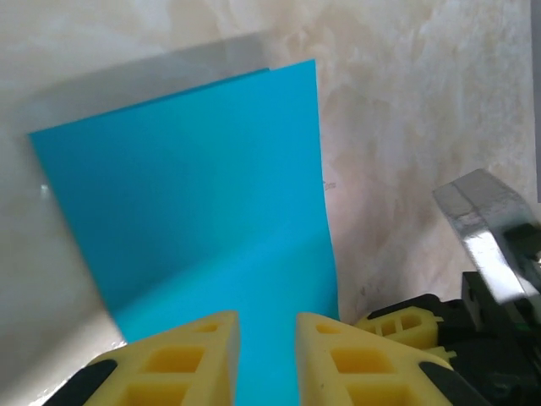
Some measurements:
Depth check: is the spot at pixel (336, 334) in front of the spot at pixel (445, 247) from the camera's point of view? yes
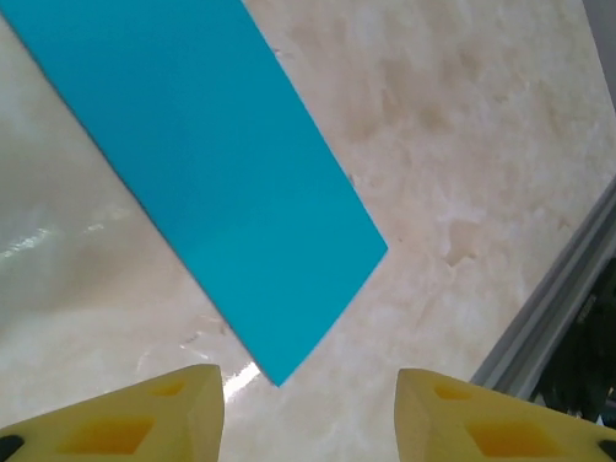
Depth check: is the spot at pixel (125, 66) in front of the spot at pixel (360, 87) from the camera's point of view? yes
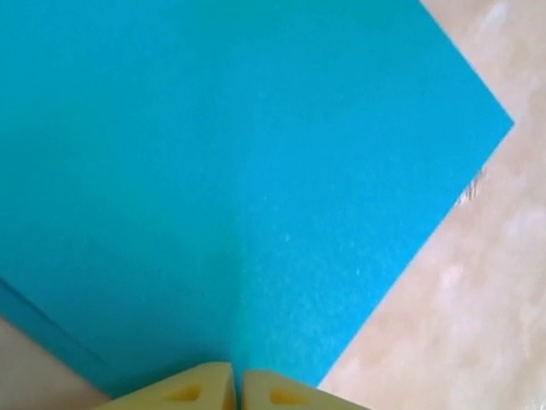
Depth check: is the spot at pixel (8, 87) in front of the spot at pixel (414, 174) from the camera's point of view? yes
